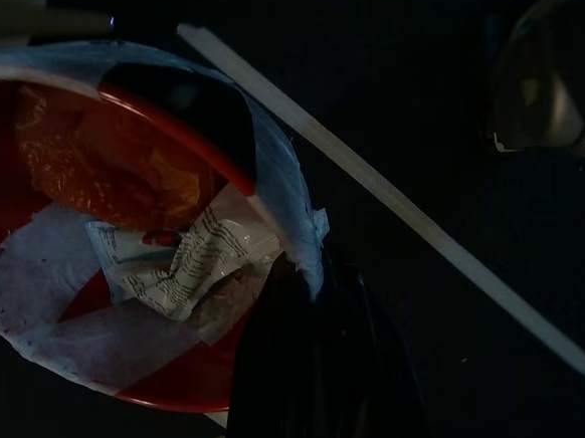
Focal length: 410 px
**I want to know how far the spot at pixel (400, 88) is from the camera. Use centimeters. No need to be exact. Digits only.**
53

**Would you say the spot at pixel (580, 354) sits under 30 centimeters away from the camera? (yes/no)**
no

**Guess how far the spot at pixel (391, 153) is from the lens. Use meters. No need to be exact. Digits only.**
0.56

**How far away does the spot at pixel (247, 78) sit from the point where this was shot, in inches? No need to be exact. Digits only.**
22

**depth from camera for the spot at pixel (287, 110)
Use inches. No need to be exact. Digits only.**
22

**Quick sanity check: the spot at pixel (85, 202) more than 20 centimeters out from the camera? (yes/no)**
no

